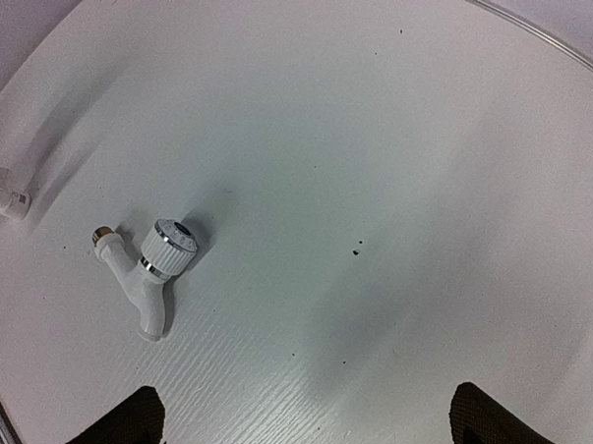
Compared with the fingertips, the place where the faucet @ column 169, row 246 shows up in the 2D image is higher.
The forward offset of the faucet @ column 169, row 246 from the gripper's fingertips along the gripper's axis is 136 millimeters.
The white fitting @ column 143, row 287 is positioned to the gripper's left.
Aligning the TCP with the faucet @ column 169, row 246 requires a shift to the left.
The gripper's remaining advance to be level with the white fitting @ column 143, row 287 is 129 millimeters.
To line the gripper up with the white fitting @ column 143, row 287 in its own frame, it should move 125 millimeters to the left and 49 millimeters down.
